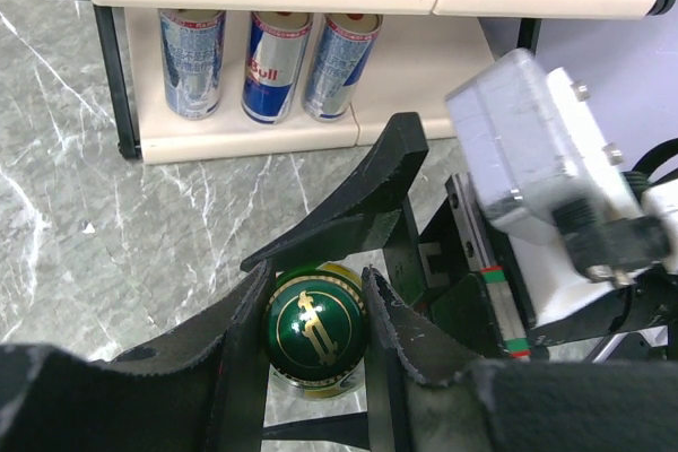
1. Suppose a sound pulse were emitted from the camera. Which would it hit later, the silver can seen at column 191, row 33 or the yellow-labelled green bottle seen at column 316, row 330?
the silver can
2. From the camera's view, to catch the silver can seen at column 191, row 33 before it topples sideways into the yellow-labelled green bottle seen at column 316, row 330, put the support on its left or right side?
right
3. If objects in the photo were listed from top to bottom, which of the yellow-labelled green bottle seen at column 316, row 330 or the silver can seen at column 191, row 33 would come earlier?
the silver can
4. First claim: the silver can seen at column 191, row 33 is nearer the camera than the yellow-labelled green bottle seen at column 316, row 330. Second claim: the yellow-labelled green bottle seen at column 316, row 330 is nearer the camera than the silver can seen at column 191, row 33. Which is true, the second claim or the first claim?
the second claim
